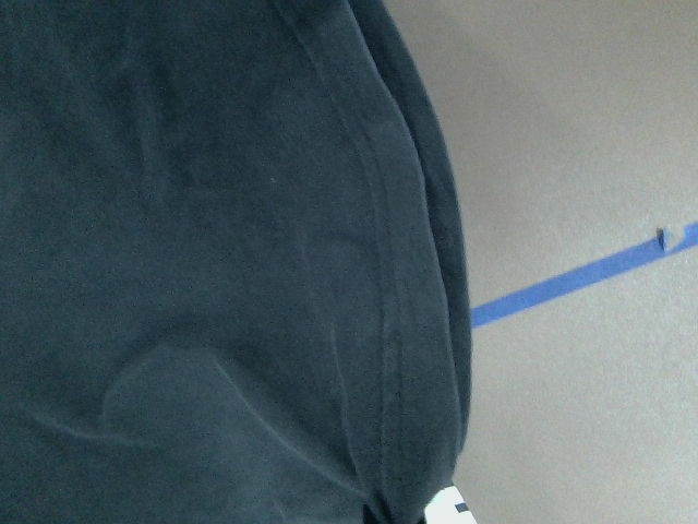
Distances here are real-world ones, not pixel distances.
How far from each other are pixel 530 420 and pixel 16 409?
0.25 metres

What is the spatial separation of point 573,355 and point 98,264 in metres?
0.22

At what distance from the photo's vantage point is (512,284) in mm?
226

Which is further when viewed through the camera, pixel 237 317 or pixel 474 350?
pixel 474 350

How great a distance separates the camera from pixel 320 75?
0.611 feet

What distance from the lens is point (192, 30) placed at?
19.8cm

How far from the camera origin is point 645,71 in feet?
0.64

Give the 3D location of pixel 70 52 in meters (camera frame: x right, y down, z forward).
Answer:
(-0.112, -0.083, 0.202)

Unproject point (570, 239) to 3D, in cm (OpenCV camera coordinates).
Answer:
(9.5, -0.9, 21.7)

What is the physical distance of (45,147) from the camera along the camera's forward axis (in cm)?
21.7

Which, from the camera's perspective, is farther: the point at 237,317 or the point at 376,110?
the point at 237,317

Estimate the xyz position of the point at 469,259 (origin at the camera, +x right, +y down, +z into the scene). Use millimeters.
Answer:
(53, -1, 224)

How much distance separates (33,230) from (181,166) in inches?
3.36

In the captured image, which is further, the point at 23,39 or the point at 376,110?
the point at 23,39

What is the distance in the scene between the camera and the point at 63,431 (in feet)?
0.79

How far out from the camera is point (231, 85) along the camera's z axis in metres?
0.20

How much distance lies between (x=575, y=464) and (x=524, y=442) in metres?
0.03

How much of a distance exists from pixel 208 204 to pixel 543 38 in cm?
14.7

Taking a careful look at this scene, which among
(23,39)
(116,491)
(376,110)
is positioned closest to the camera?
(376,110)

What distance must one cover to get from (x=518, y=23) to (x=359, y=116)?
0.233ft

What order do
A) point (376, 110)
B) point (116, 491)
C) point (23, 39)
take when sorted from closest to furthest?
point (376, 110)
point (23, 39)
point (116, 491)

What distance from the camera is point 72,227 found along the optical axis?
22.9 cm

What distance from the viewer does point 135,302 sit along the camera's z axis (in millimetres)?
227
